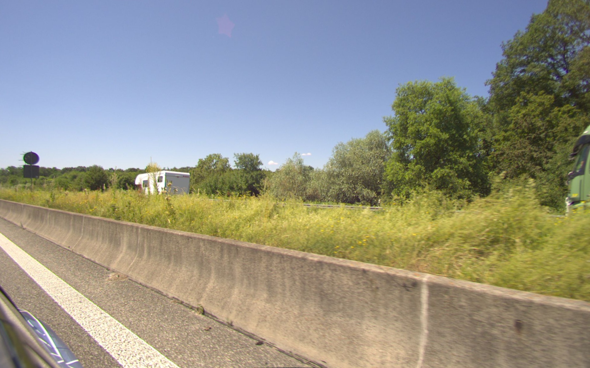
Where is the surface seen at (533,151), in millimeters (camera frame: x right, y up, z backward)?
(21391, 2667, -26979)

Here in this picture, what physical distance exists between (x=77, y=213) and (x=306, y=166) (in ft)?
110

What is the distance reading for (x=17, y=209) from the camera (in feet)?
42.0

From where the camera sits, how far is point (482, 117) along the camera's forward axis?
28.1 m

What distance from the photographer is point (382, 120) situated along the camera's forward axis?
3046cm

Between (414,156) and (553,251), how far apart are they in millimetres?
29463

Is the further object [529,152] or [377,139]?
[377,139]

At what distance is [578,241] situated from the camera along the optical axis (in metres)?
2.54

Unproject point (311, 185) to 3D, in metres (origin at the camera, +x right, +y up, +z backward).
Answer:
(2.66, -0.30, -39.29)

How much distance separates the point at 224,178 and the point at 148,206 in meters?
54.3

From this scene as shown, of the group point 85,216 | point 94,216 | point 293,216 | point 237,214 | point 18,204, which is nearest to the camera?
point 293,216

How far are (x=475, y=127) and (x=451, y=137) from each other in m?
5.11

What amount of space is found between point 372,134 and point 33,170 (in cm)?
3149

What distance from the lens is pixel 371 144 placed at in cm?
3653

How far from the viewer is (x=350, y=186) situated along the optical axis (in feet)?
114

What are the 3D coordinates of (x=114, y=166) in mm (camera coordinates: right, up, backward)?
(-5139, 477, -8955)

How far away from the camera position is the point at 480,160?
98.2 ft

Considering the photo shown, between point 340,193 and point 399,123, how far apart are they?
9.67m

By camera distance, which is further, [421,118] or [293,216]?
[421,118]

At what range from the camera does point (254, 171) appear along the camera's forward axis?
56286mm

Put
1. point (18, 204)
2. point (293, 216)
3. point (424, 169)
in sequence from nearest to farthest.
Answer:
point (293, 216) → point (18, 204) → point (424, 169)

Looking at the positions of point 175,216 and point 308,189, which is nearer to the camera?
point 175,216

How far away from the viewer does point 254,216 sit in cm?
628
